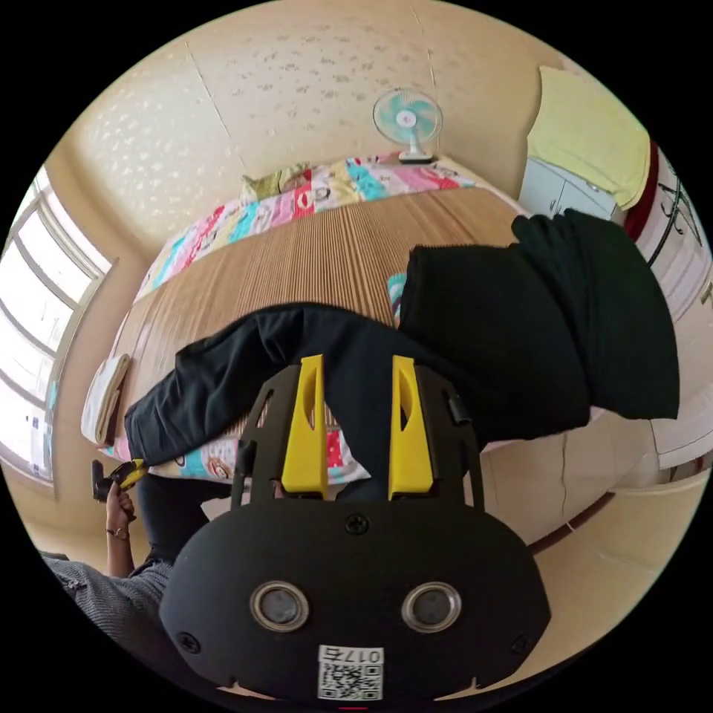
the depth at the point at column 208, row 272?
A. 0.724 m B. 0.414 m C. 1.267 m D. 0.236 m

A

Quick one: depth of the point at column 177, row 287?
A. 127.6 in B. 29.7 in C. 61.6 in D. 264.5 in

B

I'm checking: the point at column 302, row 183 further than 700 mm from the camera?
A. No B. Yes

B

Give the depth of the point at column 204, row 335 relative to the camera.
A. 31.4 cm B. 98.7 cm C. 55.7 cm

C

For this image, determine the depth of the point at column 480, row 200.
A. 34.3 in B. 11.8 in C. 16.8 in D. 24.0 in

D

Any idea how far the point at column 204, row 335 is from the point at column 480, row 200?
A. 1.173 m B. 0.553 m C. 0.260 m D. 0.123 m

A

